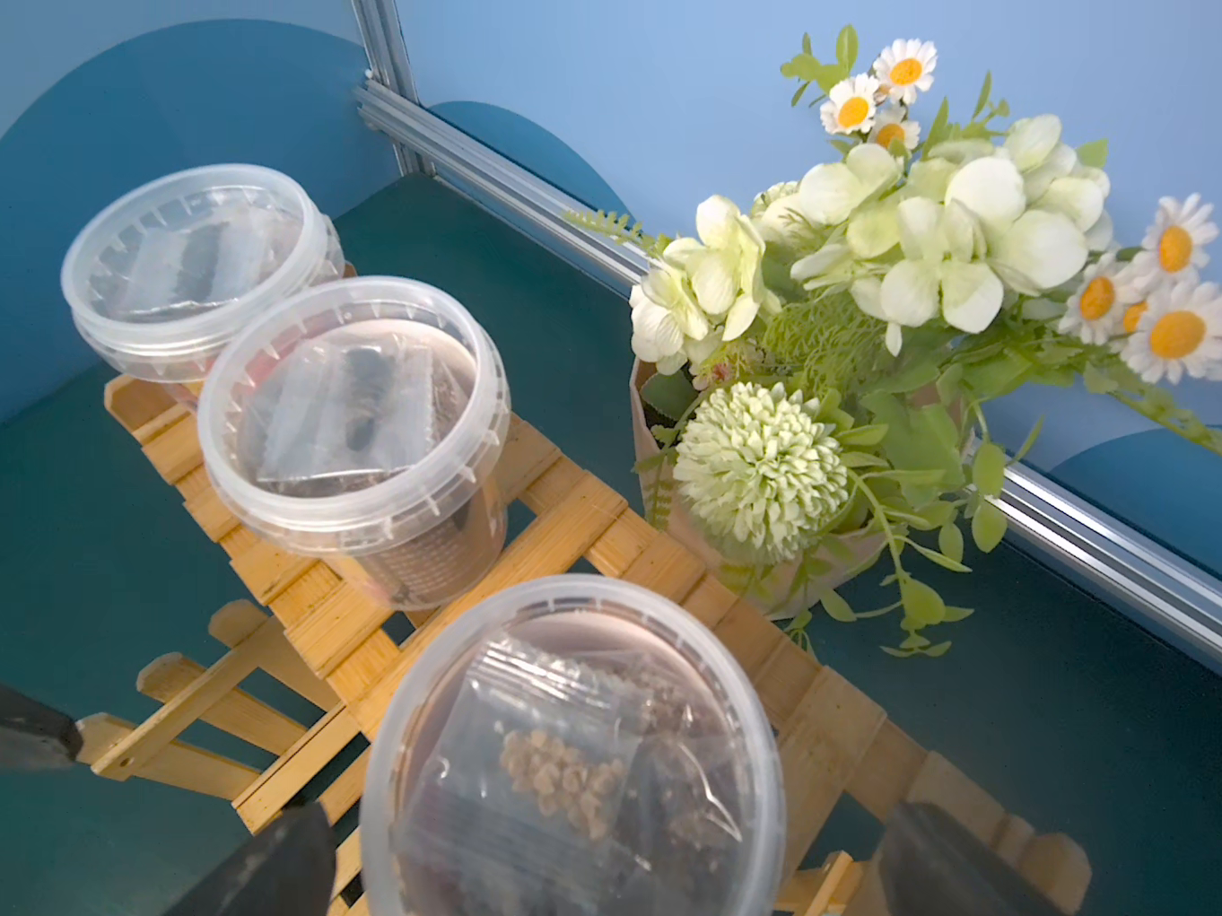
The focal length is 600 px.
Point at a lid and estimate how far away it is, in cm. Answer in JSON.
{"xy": [572, 805], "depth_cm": 9.6}
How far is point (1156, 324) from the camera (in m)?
0.14
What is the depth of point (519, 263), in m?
0.68
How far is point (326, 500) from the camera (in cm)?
12.2
